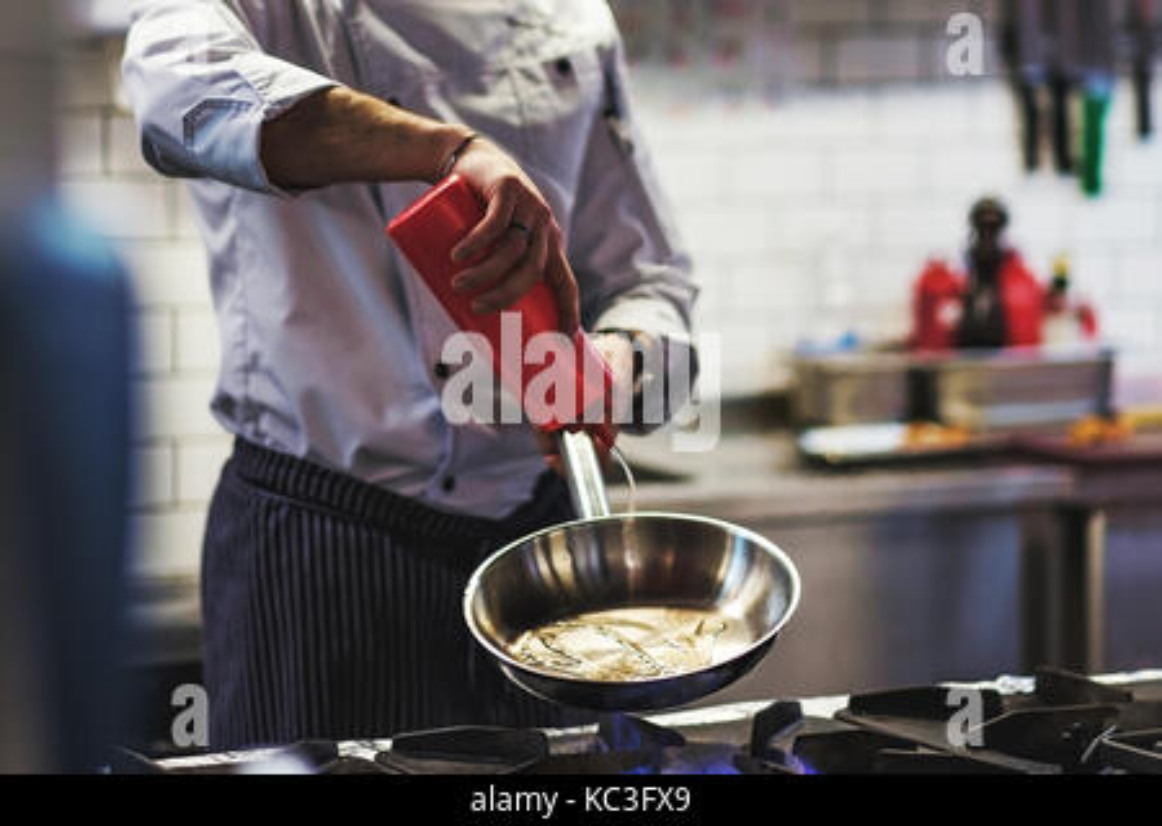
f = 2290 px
In this photo, of the red squeeze bottle at (533, 311) and the black striped apron at (347, 607), the more distant one is the black striped apron.
Looking through the camera, the apron waistband at (393, 504) is about 1.92 m away.
The distance from the red squeeze bottle at (533, 311) to the black striped apron at (347, 607) is 0.39 m.
The red squeeze bottle at (533, 311) is roughly 0.06 m across.
